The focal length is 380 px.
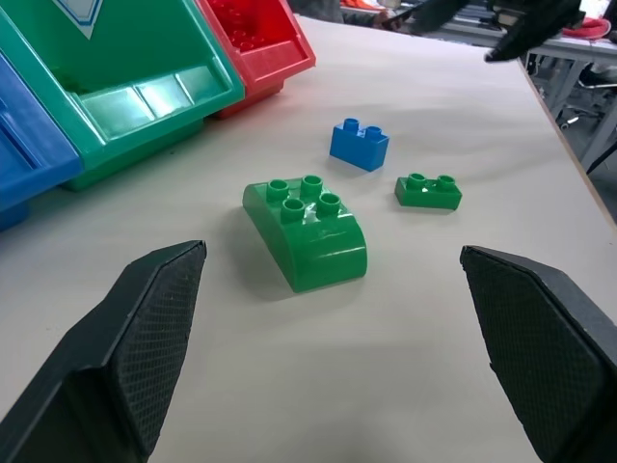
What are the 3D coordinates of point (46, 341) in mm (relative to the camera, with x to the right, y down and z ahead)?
(-79, 33, 114)

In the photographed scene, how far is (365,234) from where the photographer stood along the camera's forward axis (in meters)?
0.181

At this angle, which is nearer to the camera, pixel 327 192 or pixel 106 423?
pixel 106 423

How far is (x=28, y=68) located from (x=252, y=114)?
0.166 metres

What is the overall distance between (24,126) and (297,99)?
0.232 m

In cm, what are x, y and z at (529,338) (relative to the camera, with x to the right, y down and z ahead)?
(4.3, 2.0, 7.2)

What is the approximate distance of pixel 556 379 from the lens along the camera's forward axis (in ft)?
0.212

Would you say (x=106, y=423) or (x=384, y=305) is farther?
(x=384, y=305)

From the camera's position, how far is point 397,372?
11.9cm

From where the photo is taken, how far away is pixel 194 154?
22.8cm

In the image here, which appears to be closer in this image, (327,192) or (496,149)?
(327,192)

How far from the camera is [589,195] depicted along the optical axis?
23.9 cm

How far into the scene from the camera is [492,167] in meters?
0.257

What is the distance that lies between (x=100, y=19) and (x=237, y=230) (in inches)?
7.22

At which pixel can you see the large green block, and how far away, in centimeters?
(307, 230), 14.7 centimeters

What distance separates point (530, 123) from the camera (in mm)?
344

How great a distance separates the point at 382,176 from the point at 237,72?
0.369 ft

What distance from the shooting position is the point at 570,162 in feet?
0.913
